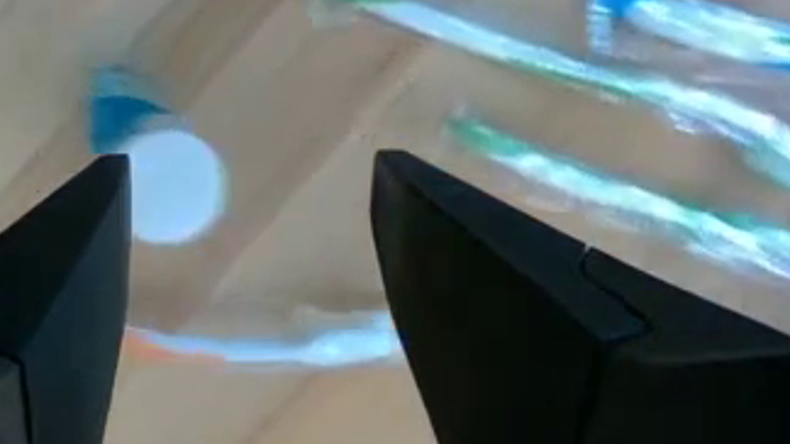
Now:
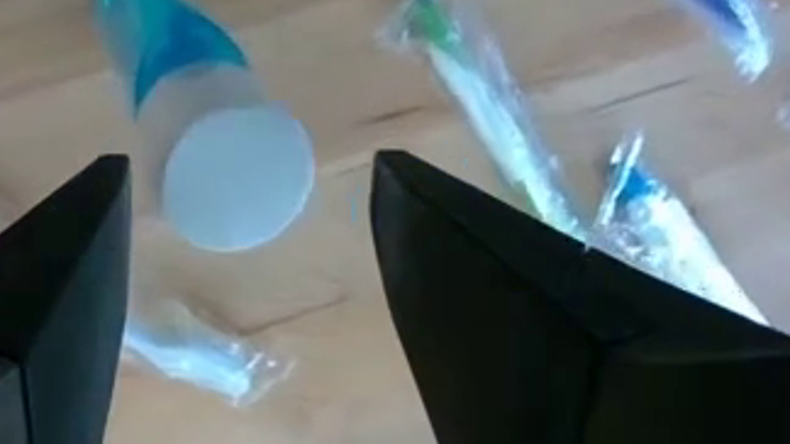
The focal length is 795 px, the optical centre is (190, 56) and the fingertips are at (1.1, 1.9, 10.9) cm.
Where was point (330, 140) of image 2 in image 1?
[338, 108]
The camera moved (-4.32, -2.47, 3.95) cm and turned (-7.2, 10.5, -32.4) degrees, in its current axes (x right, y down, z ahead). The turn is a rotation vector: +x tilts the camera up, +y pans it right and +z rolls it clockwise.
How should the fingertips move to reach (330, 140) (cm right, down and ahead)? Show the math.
In image 1: (338, 108)
Lens distortion: small
With the camera's turn undone = (338, 108) rotated by (7.2, -10.5, 32.4) degrees = (175, 43)
Disparity in x = 175 − 330 = -155 px
Pixels from centre = 175 − 190 = -15 px
Depth = (focal length × move right − pixels from centre × move ahead) ÷ disparity = (795 × (-4.32) − (-15) × 3.95) ÷ (-155) = (-3434.4 − (-59.25)) ÷ (-155) = -3375.15 ÷ (-155) = 21.8 cm
Right of the camera = (x − centre x) × depth ÷ focal length = (330 − 190) × 21.8 ÷ 795 = 3.8 cm
Down from the camera = (y − centre y) × depth ÷ focal length = (140 − 56) × 21.8 ÷ 795 = 2.3 cm
From the fingertips = (right, down, depth) − fingertips = (3.8, 2.3, 21.8) − (1.1, 1.9, 10.9) = (2.7, 0.4, 10.9) cm
Between the fingers? no
